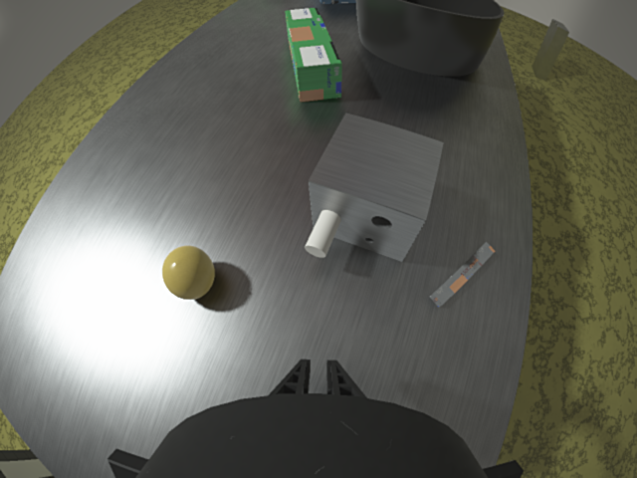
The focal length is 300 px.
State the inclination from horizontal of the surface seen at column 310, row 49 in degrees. ~0 degrees
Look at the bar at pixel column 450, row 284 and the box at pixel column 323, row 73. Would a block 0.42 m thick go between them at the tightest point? No
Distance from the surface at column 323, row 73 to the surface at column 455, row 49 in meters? ~0.17 m
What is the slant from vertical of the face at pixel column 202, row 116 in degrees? ~90 degrees
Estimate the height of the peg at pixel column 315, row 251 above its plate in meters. ~0.03 m
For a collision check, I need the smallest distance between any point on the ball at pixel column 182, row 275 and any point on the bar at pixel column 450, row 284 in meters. ~0.16 m
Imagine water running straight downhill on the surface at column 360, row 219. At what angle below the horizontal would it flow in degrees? ~90 degrees
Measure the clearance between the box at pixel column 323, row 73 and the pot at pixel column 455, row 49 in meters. ~0.05 m
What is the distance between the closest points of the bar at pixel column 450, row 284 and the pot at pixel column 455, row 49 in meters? ~0.24 m
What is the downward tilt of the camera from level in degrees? ~64 degrees
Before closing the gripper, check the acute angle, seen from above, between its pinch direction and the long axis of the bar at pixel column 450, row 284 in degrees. ~38 degrees
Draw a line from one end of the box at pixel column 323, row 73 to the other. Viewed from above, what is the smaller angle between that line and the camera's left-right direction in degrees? ~81 degrees
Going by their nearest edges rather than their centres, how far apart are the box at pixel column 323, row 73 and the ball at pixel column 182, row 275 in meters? ~0.20 m
